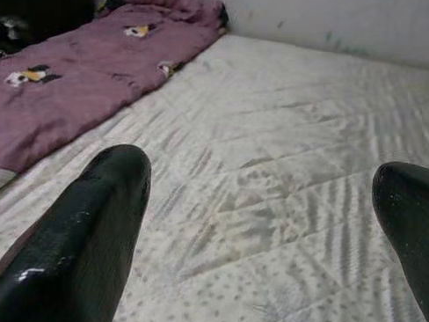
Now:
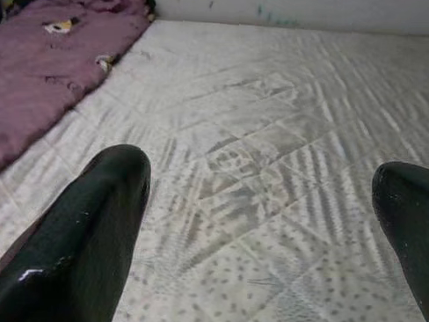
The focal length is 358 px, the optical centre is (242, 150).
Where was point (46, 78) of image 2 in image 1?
[113, 75]
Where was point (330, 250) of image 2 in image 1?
[339, 291]
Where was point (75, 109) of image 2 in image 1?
[130, 106]
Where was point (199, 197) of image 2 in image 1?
[220, 210]
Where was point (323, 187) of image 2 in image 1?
[348, 224]
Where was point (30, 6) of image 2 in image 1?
[117, 10]
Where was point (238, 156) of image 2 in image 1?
[269, 176]
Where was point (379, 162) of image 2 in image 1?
hidden
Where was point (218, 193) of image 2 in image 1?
[239, 209]
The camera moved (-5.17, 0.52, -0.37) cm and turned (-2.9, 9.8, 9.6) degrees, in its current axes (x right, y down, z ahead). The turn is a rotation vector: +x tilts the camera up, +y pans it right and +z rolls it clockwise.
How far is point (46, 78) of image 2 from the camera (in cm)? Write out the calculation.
Match in image 1: (113, 75)
Lens distortion: small
With the camera's turn undone = (113, 75) rotated by (2.9, -9.8, -9.6) degrees = (23, 79)
Parallax in x = 23 - 46 = -23 px
Pixels from centre = 23 - 242 = -219 px
Depth = (focal length × move right - pixels from centre × move ahead) / parallax = (358 × (-5.17) - (-219) × (-0.37)) / (-23) = (-1850.86 - 81.03) / (-23) = -1931.89 / (-23) = 84.0 cm
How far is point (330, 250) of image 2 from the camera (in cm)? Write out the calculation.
Match in image 1: (339, 291)
Lens distortion: small
With the camera's turn undone = (339, 291) rotated by (2.9, -9.8, -9.6) degrees = (294, 254)
Parallax in x = 294 - 330 = -36 px
Pixels from centre = 294 - 242 = 52 px
Depth = (focal length × move right - pixels from centre × move ahead) / parallax = (358 × (-5.17) - 52 × (-0.37)) / (-36) = (-1850.86 - (-19.24)) / (-36) = -1831.62 / (-36) = 50.9 cm
